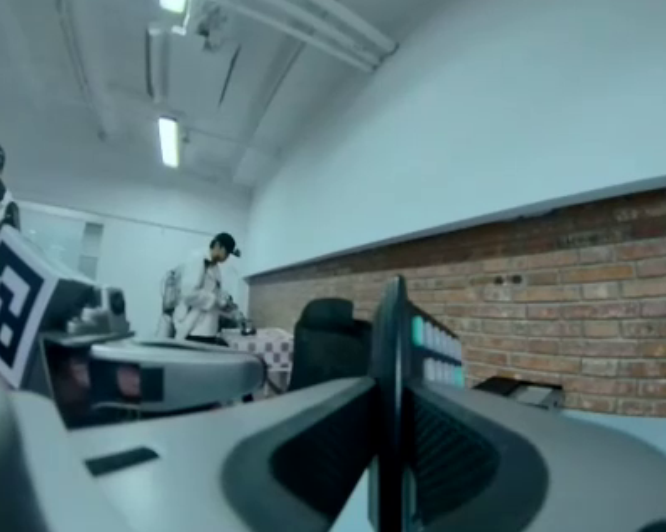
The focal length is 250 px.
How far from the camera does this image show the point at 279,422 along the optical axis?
7.2 cm

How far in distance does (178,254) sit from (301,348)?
3.53 meters

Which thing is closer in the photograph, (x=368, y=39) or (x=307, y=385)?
(x=307, y=385)

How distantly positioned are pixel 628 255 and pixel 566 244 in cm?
19.7

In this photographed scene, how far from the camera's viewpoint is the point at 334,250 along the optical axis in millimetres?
1572

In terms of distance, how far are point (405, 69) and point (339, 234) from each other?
1073 millimetres

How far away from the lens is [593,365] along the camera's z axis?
454 mm

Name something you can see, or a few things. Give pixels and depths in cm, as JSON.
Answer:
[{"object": "calculator", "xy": [391, 329], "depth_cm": 10.5}]

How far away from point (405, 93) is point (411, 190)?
2.046ft

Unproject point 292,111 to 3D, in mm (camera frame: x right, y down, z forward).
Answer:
(-500, -1655, 2511)

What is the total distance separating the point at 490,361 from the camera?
75.8cm

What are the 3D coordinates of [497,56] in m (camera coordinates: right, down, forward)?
(0.611, -0.860, 0.672)

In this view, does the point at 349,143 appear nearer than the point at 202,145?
Yes

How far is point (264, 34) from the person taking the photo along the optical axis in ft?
5.52

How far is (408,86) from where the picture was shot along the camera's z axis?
44.92 inches

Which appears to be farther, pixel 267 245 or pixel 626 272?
pixel 267 245

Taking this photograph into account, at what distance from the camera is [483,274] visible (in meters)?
0.83

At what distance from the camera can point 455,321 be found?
91.4 cm
